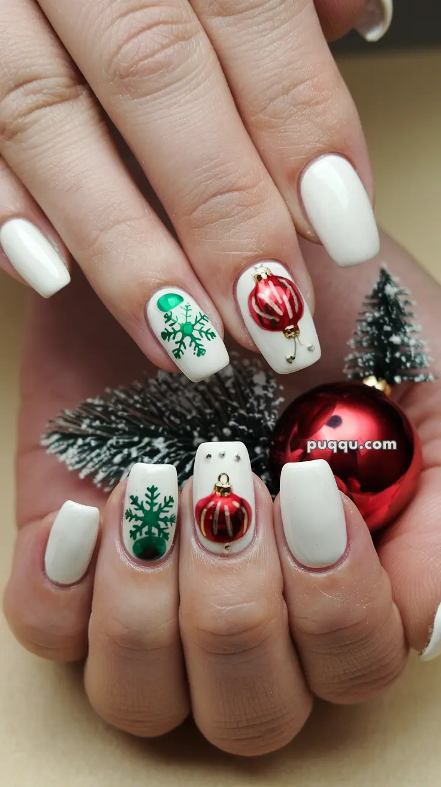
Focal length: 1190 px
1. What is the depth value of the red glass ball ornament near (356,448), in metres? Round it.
0.23 m
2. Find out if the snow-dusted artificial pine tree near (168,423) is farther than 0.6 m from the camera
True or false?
False
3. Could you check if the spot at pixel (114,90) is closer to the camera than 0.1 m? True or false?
False
